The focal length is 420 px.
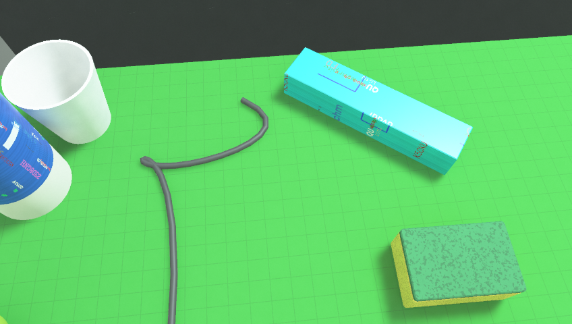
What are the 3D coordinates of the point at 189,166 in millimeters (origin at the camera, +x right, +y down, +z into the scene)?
(-100, 5, 438)

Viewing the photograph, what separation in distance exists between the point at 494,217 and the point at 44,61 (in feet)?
1.554

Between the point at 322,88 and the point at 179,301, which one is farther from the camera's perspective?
the point at 322,88

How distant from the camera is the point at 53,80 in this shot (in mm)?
441

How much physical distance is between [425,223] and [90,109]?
34.6 cm

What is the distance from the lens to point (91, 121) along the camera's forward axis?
0.426 meters

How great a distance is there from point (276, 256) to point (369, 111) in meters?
0.173

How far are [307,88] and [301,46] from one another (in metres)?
0.394

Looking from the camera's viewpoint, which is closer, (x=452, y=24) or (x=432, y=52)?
(x=432, y=52)

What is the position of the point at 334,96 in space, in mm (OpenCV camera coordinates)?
(51, -69, 441)

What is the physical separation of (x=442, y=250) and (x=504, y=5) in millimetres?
611

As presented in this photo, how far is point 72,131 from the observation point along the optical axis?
423 millimetres

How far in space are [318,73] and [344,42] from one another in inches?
15.64

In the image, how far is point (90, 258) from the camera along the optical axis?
0.396m

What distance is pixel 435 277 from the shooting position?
0.352m

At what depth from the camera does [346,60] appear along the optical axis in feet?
1.673

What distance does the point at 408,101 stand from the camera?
0.439 metres

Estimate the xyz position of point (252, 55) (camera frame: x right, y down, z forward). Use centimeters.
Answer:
(-6.5, -20.7, 82.7)

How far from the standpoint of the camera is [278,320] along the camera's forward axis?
0.372 meters

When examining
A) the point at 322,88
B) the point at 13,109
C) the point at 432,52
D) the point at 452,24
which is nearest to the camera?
the point at 13,109

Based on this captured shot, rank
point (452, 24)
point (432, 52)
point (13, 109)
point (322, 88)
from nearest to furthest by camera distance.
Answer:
point (13, 109) → point (322, 88) → point (432, 52) → point (452, 24)

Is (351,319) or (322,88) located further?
(322,88)

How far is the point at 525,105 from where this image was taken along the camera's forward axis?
482mm
